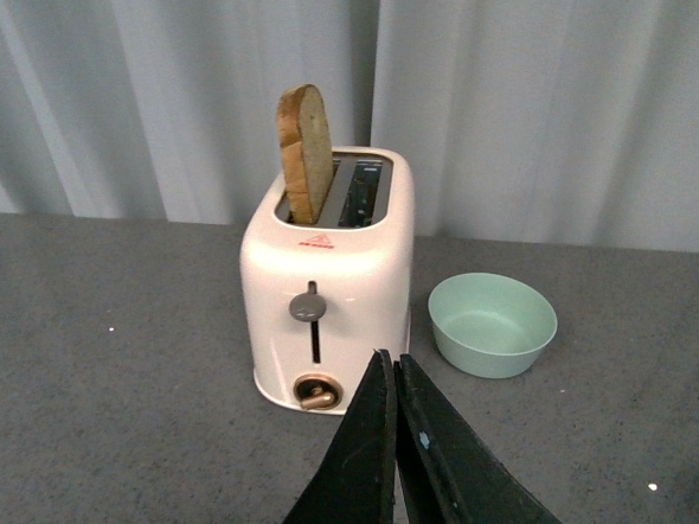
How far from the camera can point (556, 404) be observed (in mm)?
410

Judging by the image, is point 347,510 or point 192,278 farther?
point 192,278

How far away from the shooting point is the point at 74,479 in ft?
1.141

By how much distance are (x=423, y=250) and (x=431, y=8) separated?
11.22 inches

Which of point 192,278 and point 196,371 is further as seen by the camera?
point 192,278

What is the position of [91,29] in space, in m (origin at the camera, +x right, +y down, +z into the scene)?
(-0.308, -0.278, 0.562)

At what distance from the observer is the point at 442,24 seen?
511mm

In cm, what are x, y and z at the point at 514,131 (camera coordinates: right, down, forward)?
(19.6, -15.5, 56.4)

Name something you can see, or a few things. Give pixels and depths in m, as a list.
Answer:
- toaster (325, 300): 0.306 m

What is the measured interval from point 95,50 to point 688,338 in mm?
748

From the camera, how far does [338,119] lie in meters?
0.564

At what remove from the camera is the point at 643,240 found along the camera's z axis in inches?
24.76

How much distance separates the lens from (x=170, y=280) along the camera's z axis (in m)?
0.569

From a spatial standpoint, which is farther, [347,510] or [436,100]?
[436,100]

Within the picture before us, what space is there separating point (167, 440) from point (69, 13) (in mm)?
502

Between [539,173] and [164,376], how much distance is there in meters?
0.489

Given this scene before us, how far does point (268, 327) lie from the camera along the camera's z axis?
1.131 ft

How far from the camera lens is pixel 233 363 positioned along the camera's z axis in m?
0.450
